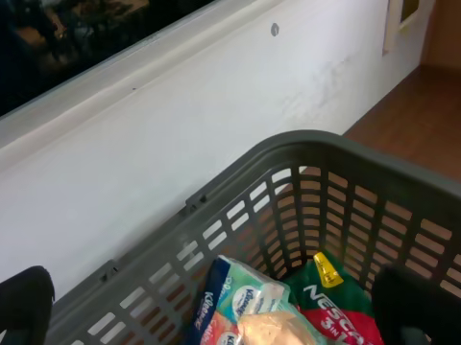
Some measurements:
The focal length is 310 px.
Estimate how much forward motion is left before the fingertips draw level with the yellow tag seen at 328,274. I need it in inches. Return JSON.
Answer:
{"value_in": 10.6}
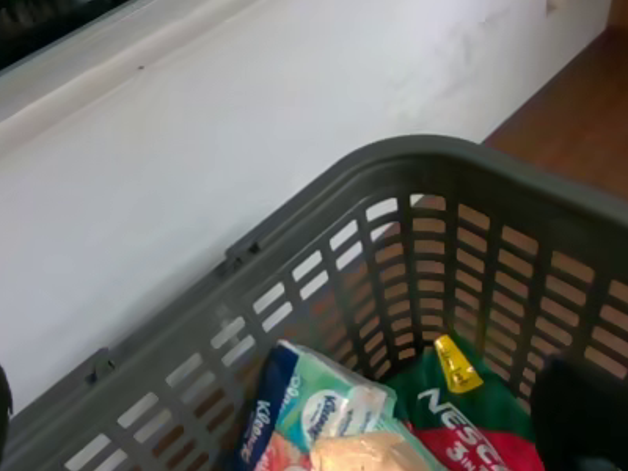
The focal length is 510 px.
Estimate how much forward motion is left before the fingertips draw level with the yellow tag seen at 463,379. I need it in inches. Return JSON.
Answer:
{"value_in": 10.3}
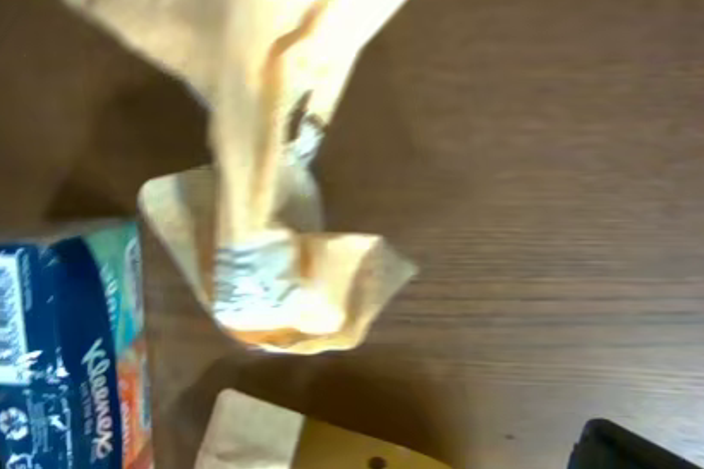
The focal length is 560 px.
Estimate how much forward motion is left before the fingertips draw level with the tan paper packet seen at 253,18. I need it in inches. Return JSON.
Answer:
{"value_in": 5.2}
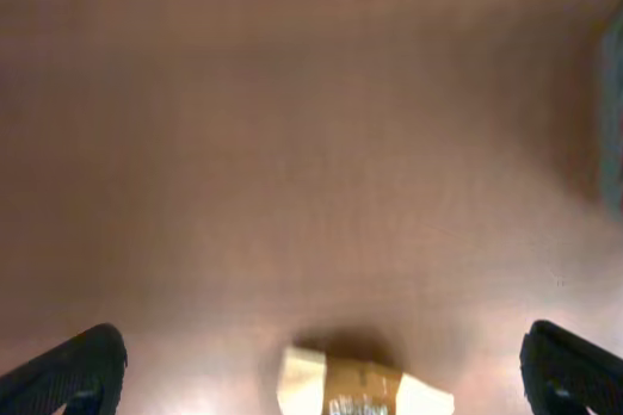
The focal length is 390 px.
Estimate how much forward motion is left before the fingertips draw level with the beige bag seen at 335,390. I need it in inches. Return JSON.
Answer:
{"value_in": 6.5}
